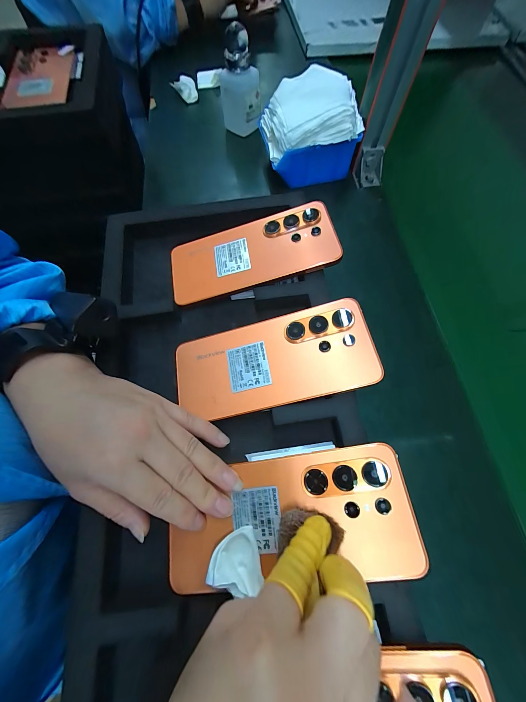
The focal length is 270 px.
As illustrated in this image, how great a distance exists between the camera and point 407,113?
784 mm

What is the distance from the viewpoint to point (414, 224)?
103.9 centimetres

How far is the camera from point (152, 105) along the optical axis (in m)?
0.565

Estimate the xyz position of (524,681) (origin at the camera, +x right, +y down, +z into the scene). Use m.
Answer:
(0.222, 0.281, 0.227)

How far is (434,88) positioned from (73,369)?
1.087 meters

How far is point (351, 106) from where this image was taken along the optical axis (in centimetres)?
35.4

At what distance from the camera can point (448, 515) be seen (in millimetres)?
266

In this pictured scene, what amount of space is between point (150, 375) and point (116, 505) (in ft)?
0.364

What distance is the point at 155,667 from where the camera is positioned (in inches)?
6.09

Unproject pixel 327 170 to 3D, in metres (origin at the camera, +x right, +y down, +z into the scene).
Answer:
(0.098, -0.274, 0.407)

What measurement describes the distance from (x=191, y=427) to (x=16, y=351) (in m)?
0.133

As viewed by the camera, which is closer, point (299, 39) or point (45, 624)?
point (45, 624)

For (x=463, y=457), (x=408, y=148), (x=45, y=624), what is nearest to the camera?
(x=45, y=624)

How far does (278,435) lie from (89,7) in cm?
97.6

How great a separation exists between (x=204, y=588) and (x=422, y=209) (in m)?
1.281

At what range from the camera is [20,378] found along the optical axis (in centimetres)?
18.3

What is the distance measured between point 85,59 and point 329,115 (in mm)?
375

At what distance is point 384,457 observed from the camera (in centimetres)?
18.4

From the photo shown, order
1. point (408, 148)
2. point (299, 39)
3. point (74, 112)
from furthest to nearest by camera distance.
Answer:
point (408, 148) > point (299, 39) > point (74, 112)

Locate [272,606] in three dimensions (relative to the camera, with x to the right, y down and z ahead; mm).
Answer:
(4, 115, 120)

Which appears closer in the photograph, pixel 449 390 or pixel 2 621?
pixel 2 621

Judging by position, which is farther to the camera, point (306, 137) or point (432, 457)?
point (306, 137)

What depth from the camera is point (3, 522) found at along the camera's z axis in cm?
15.7
